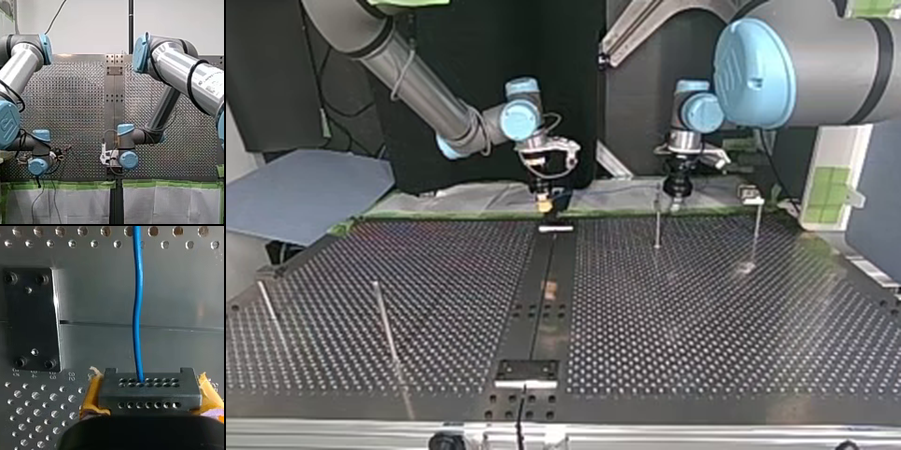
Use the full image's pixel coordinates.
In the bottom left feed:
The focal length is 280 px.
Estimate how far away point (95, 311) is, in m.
0.258
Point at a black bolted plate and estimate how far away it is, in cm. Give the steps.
Location: (31, 319)
Opposite edges: (28, 268), (34, 370)
Size in pixels = sqrt((34 - 28)^2 + (370 - 268)^2) = 102 px
True size ≈ 9.7 cm
Depth = focal length * true size / size in pixels = 280 * 9.7 / 102 = 26.6 cm
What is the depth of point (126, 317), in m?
0.255
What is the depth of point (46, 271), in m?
0.249
